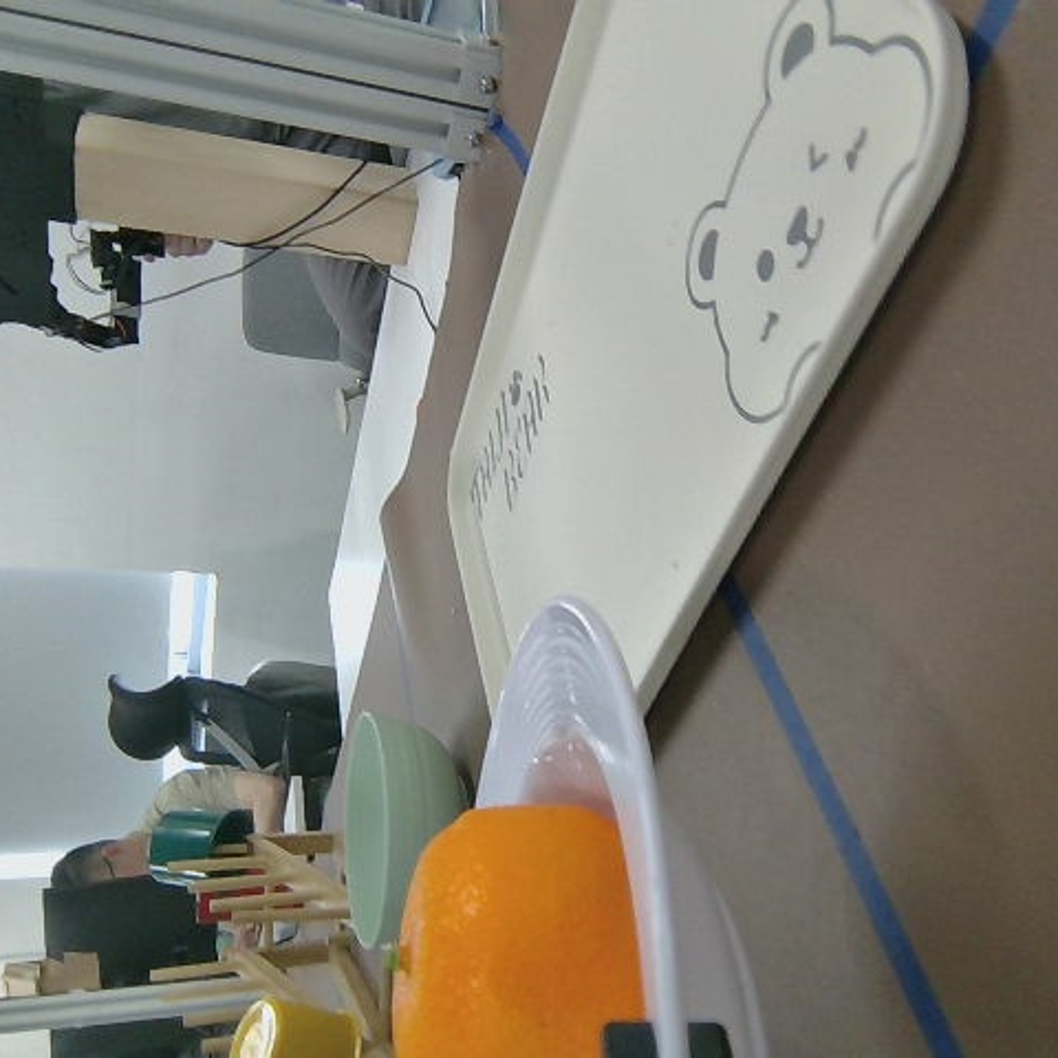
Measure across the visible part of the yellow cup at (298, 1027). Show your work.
True size ≈ 8.5 cm
Opposite edges: (239, 1027), (358, 1027)
Size in the image = 358 − 239 = 119 px
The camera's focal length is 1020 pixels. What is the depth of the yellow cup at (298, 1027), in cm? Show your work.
Distance = focal length × true size / size in the image = 1020 × 8.5 / 119 = 72.9 cm
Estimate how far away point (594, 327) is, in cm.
44.3
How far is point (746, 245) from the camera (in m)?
0.327
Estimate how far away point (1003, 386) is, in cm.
22.6
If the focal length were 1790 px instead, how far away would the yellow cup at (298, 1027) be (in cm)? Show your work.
Distance = focal length × true size / size in the image = 1790 × 8.5 / 119 = 127.9 cm
